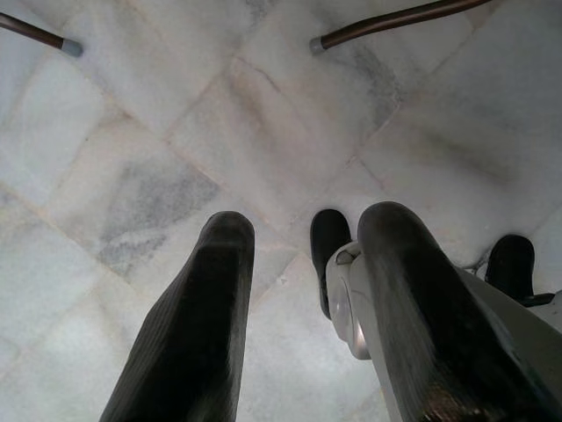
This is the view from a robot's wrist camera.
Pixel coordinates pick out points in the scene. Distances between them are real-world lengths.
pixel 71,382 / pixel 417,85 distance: 846 mm
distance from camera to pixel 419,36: 623 mm
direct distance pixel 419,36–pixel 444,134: 178 mm
